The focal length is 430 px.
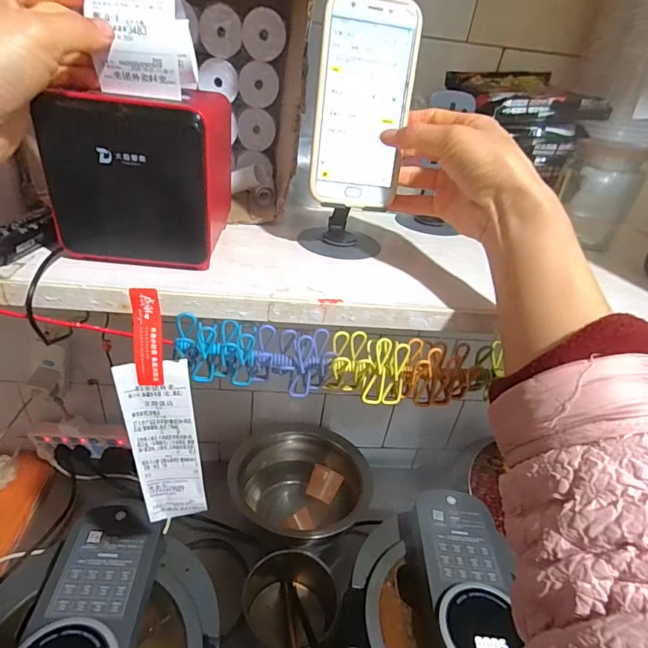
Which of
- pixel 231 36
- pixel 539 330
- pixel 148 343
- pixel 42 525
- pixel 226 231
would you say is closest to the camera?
pixel 539 330

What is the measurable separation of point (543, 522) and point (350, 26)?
36.7 cm

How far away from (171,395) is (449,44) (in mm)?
587

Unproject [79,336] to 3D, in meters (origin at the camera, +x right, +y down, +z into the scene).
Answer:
(-0.448, 0.025, 0.765)

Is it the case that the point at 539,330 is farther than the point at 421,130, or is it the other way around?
the point at 421,130

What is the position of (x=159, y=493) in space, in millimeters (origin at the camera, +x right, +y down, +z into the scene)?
(-155, 159, 384)

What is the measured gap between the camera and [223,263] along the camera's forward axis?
366 mm

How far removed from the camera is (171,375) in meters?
0.328

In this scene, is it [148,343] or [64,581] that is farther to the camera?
[64,581]

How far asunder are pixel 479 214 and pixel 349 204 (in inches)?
4.33

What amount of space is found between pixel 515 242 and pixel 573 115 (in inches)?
13.49

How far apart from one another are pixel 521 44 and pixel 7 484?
1.148 meters

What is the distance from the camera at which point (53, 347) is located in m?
0.753

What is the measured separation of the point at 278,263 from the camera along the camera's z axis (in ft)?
1.251

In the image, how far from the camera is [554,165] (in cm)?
55.5

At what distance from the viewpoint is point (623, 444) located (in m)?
0.206

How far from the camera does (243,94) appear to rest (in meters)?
0.506

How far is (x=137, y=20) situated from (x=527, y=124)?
434mm

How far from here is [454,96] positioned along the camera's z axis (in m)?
0.493

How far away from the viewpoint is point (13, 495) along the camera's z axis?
0.800m

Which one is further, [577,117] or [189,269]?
[577,117]

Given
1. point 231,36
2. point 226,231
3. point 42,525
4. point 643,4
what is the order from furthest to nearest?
1. point 42,525
2. point 643,4
3. point 231,36
4. point 226,231

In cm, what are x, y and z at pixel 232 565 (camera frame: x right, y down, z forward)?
(-17.5, 46.1, 78.0)
